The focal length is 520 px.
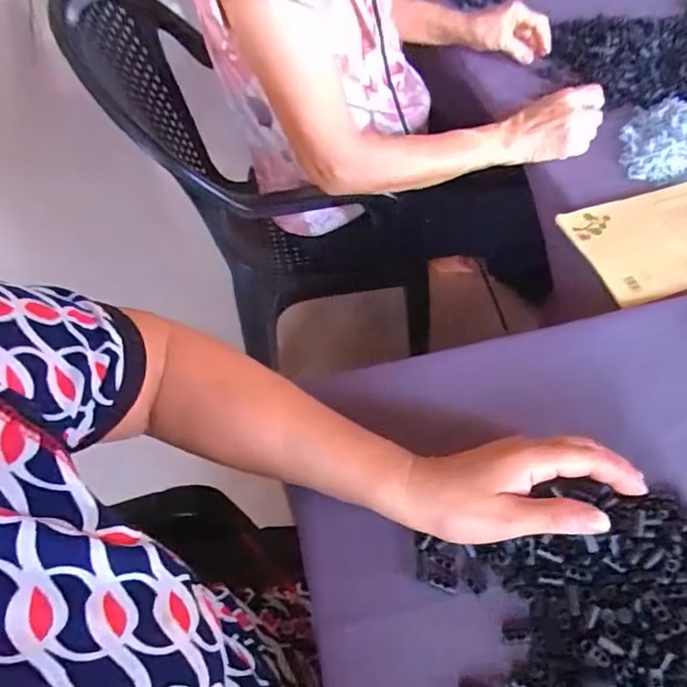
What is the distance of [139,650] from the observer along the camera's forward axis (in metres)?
0.214

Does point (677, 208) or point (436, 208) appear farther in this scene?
point (436, 208)

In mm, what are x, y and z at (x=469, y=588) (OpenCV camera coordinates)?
(86, 166, 334)

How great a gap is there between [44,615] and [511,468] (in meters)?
0.242

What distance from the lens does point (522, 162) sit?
657 mm

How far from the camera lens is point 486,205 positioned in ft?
2.523

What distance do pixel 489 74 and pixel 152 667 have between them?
86.9 centimetres

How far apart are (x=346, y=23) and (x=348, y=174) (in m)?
0.181

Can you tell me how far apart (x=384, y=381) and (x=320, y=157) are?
0.906 ft

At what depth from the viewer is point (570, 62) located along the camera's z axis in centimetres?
78.0

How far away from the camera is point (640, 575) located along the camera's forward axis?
0.311 metres

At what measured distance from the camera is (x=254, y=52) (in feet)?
1.818

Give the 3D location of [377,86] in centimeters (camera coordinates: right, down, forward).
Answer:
(4.9, -33.2, 70.9)

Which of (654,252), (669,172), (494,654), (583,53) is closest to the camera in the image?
(494,654)

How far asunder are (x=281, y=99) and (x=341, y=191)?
11.0 centimetres

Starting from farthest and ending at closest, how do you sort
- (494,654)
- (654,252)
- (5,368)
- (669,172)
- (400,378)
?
(669,172) → (654,252) → (400,378) → (494,654) → (5,368)

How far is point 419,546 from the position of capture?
35.3cm

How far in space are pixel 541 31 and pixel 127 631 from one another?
2.987 ft

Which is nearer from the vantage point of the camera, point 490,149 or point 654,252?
point 654,252

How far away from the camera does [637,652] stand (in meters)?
0.282

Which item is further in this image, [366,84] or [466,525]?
[366,84]

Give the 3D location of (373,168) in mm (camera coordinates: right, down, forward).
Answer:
(37, -191, 595)

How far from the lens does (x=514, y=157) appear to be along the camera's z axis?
0.649m
